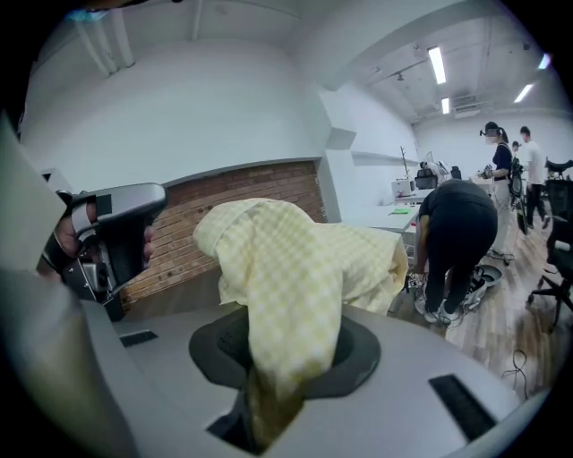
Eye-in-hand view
Question: What's the z-distance of the spot at pixel (188, 129) from the camera in inches? Just the number.
Answer: 25.6

Question: How far apart are the spot at pixel (353, 128) and the spot at pixel (261, 327) in real space, point to point in inches? Just the number.
Answer: 63.5

Question: In the actual world, the spot at pixel (340, 138) is how far from the spot at pixel (282, 114) in inches? Just the number.
Answer: 22.6

Question: If I'm looking through this camera, how far away is the spot at pixel (245, 229) in inches? Just the number.
Answer: 3.8

Question: Give me the range from the camera to the spot at pixel (353, 128). Answer in inches. Just the number.
Answer: 42.0

Question: What distance is the spot at pixel (345, 158) from the camera at in inches? Just the number.
Answer: 48.3

Question: Which sits closer to the camera, the spot at pixel (340, 138) or the spot at pixel (261, 327), in this frame?
Answer: spot at pixel (261, 327)

Question: Estimate the distance between the camera and the spot at pixel (282, 114). Answer in inches. Just the number.
Answer: 37.2

